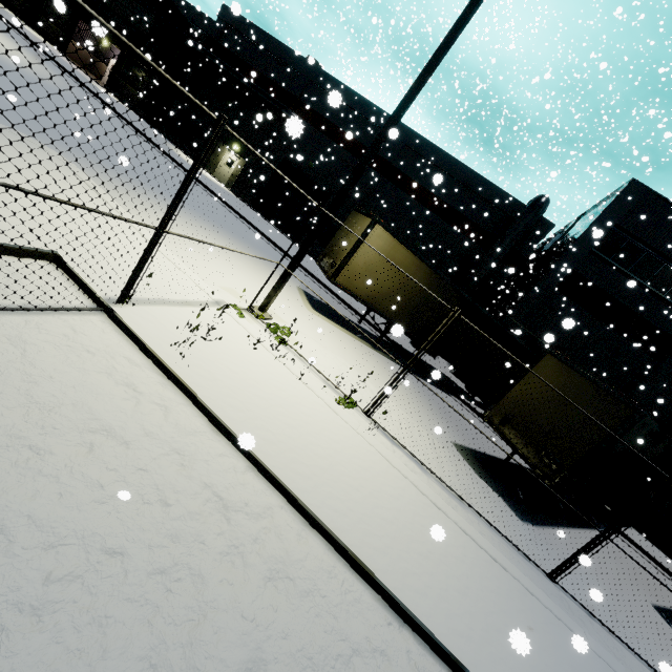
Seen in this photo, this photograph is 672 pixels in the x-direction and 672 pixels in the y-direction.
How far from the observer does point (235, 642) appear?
255 cm

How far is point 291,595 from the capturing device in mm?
3117

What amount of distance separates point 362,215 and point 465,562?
1100 centimetres

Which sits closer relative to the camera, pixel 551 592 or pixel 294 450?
pixel 294 450

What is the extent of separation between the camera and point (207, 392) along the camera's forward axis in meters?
4.50

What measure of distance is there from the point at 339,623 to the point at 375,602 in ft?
2.08

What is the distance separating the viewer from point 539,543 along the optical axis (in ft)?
26.5

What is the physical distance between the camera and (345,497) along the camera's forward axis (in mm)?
4559

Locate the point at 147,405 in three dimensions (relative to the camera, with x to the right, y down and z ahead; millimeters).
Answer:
(-2165, 802, 3859)

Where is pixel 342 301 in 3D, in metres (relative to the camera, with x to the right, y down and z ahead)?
(0.37, -1.86, 18.34)

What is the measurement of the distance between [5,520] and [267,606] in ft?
6.79

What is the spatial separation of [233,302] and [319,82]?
24090 millimetres

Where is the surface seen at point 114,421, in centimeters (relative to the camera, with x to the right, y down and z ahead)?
(-225, 87, 342)

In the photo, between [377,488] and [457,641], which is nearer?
[457,641]

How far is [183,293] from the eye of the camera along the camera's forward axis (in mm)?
6449

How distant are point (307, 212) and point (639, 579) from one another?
2632cm

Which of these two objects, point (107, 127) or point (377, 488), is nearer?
point (377, 488)

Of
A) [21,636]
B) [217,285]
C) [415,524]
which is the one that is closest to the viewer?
[21,636]

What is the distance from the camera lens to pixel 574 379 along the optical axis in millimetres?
8828

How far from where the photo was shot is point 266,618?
111 inches

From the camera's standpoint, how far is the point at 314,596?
325cm

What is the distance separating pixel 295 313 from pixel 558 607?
927 cm

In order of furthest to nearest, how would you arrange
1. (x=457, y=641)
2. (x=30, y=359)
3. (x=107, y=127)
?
(x=107, y=127) > (x=457, y=641) > (x=30, y=359)
